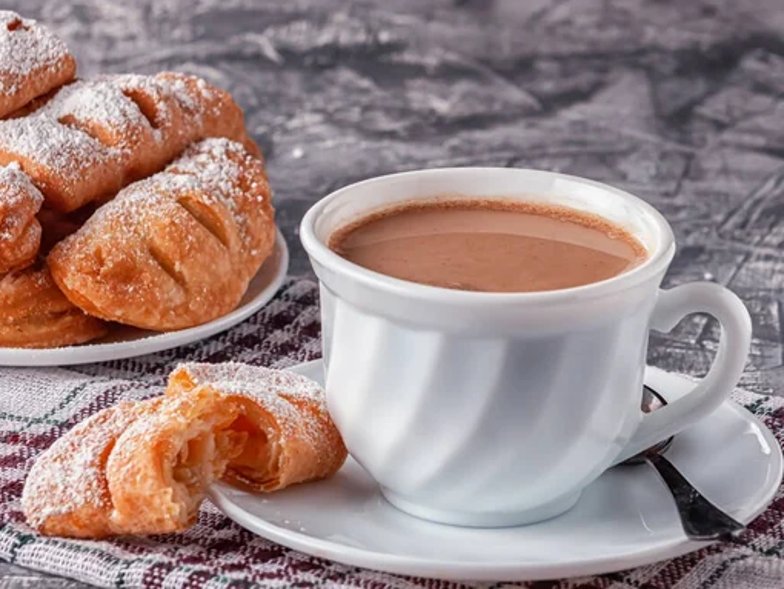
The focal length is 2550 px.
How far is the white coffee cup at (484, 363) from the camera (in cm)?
60.6
